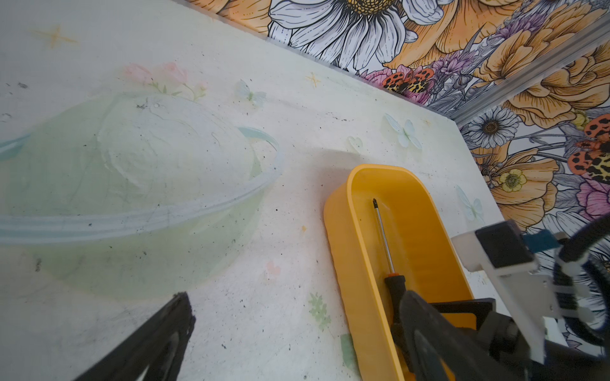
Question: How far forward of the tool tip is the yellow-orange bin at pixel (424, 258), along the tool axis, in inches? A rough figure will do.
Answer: Roughly 7 inches.

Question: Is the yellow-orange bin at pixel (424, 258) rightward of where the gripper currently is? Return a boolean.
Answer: True

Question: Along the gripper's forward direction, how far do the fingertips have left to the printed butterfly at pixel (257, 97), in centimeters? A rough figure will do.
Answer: Close to 27 centimeters.

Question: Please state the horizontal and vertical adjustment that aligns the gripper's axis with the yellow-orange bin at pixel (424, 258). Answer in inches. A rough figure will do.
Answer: It's 7 inches to the right and 5 inches down in the gripper's frame.

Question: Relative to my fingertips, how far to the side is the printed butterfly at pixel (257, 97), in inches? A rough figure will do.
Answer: 2 inches to the left or so.

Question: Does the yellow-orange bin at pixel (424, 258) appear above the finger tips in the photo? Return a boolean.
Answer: True.

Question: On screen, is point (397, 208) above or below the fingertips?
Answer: Point (397, 208) appears above the fingertips in the image.

